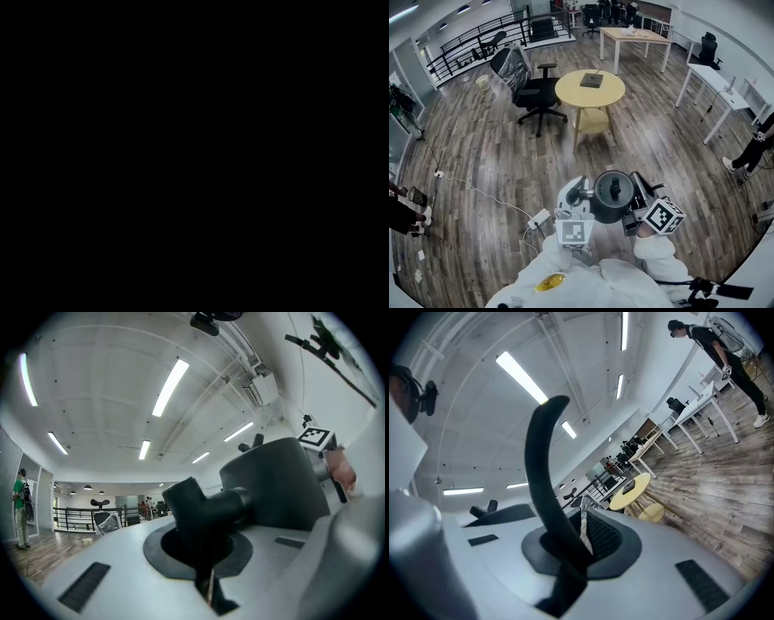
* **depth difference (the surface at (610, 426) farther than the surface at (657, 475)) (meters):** 2.65
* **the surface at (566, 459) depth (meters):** 5.30
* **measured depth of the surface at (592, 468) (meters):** 6.18
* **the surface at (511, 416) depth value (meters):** 2.23
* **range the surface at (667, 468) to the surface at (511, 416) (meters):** 4.67
